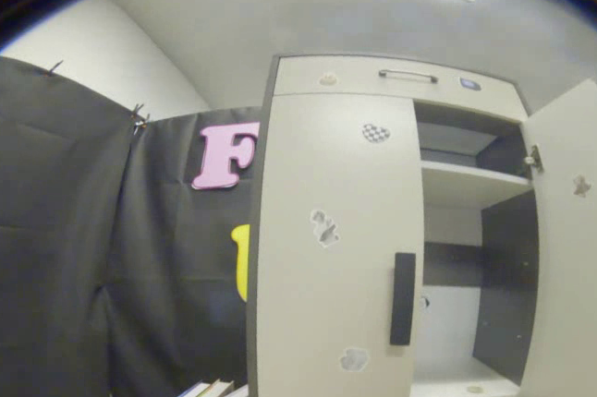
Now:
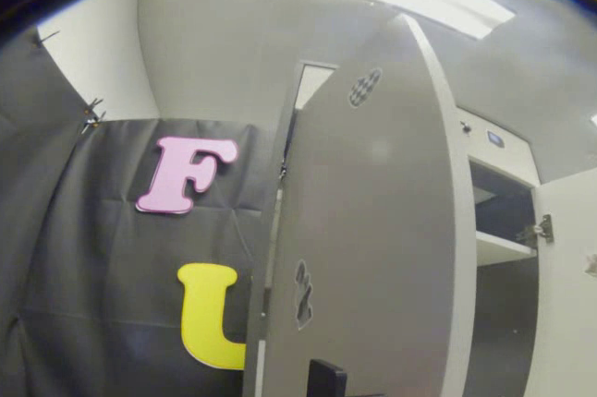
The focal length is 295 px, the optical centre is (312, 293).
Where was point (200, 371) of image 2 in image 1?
hidden
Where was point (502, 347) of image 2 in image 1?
[517, 274]
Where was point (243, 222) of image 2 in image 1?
hidden
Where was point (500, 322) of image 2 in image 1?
[515, 257]
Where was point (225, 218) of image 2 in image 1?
hidden
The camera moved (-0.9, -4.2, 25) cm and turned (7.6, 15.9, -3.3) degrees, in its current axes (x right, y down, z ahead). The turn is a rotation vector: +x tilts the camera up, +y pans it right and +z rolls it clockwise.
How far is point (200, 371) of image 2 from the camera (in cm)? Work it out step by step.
Match in image 1: hidden, so can't triangulate
Depth ≈ 64.5 cm
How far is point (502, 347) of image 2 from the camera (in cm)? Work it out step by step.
Match in image 1: (517, 274)
Lens distortion: too large to triangulate
Depth ≈ 37.8 cm
